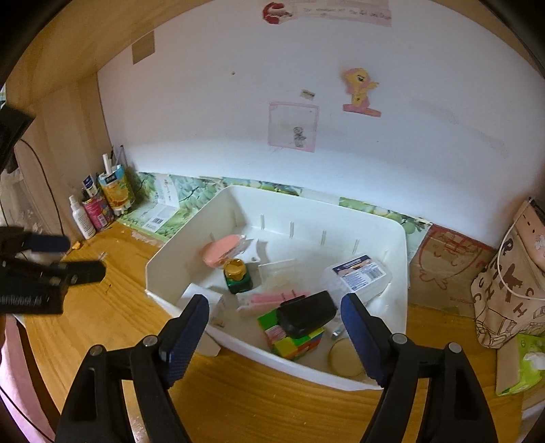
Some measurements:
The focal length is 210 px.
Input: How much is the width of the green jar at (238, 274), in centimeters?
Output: About 3.7 cm.
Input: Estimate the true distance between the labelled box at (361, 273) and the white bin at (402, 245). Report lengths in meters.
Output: About 0.075 m.
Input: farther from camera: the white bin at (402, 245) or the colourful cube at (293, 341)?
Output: The white bin.
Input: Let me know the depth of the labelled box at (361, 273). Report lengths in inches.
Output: About 10.2 in.
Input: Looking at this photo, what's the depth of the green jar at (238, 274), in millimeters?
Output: About 287 mm.
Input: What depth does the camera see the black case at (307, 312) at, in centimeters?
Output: About 19.9 cm.
